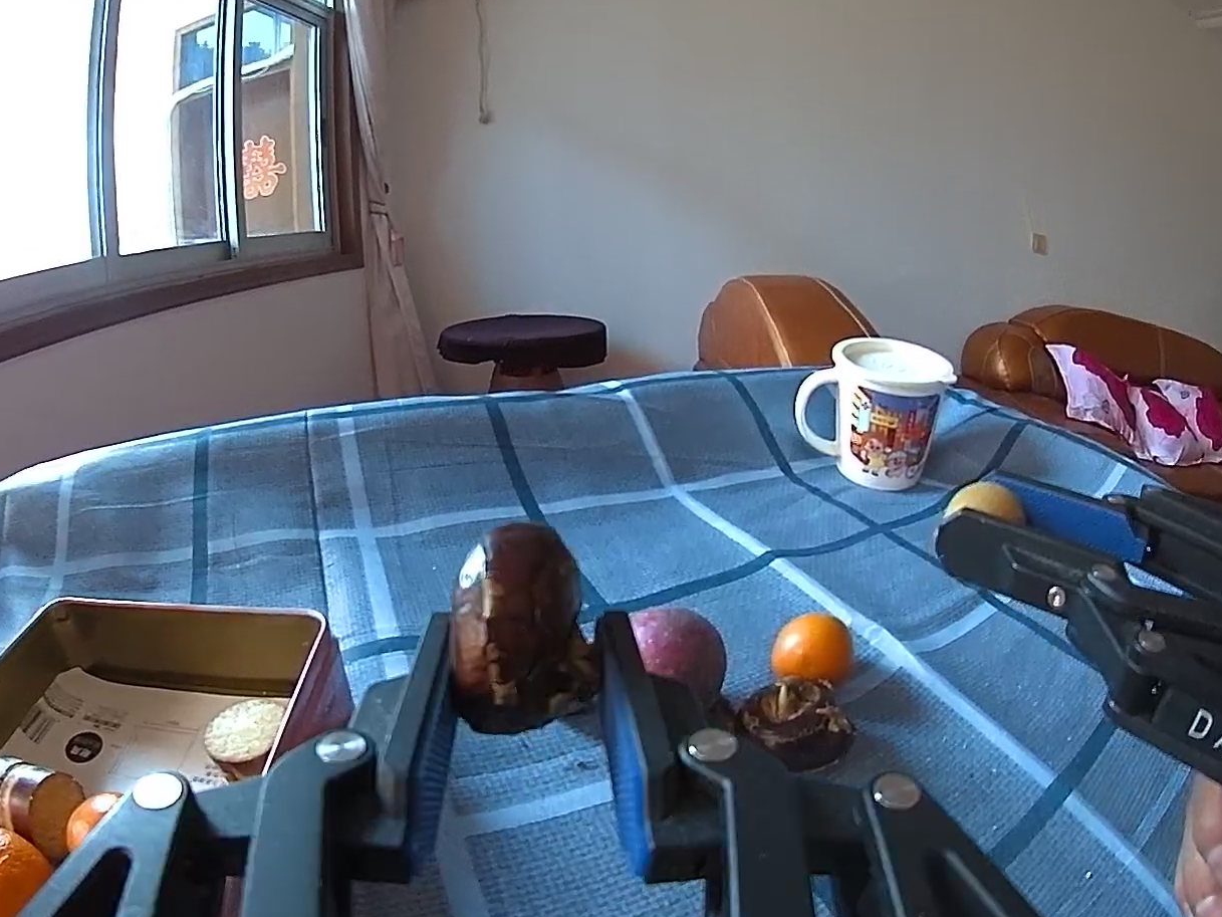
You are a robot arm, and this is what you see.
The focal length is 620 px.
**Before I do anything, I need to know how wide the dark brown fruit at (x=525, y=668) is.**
2.2 cm

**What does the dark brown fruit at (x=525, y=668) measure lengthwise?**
3.5 cm

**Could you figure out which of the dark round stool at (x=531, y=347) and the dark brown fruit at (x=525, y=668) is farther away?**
The dark round stool

